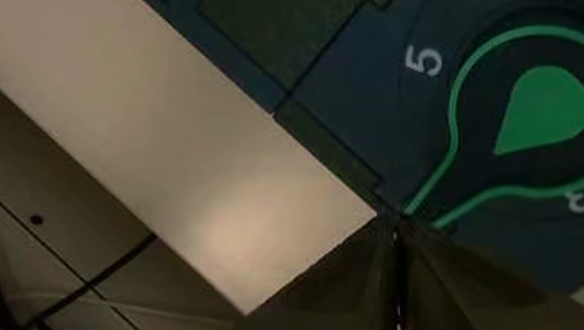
Length of the straight line joining the green teardrop-shaped pointer knob located at (x=535, y=120) and point (x=77, y=225) (centimetres)?
Answer: Roughly 45.0 centimetres in a straight line.
Length of the straight line joining point (x=270, y=104) and point (x=147, y=117) (centimetres)?
Answer: Roughly 14.6 centimetres in a straight line.
Length of the straight line joining point (x=305, y=323) and point (x=296, y=159) (centimetres)?
Answer: Roughly 20.7 centimetres in a straight line.
Length of the straight line joining point (x=106, y=232) and point (x=445, y=71) (centimetres)?
Answer: Roughly 42.5 centimetres in a straight line.
Depth reading at the green teardrop-shaped pointer knob located at (x=535, y=120) (centimetres)?
Answer: Roughly 13.6 centimetres from the viewpoint.
i need the depth for point (x=147, y=117)
In centimetres, please.
Answer: Approximately 31.6 centimetres.
Say which is nearer to the lens: point (x=305, y=323) or point (x=77, y=225).
Answer: Closer: point (x=305, y=323)
depth from camera for point (x=296, y=159)
In centimetres, please.
Answer: 29.1 centimetres, roughly.
